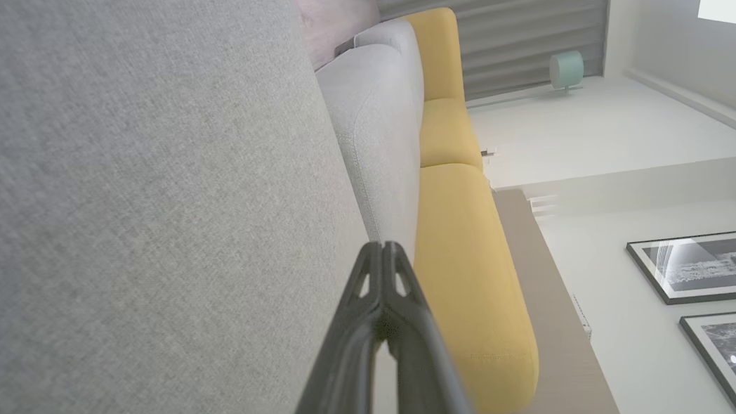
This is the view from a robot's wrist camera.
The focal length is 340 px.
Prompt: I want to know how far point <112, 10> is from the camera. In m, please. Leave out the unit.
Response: 0.147

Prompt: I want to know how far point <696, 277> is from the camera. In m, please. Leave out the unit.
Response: 1.492

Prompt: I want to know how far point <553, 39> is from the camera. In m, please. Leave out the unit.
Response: 3.398

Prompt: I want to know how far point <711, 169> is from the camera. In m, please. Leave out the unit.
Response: 1.814

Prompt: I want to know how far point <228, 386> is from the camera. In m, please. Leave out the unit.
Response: 0.178

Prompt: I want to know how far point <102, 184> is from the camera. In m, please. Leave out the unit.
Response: 0.133

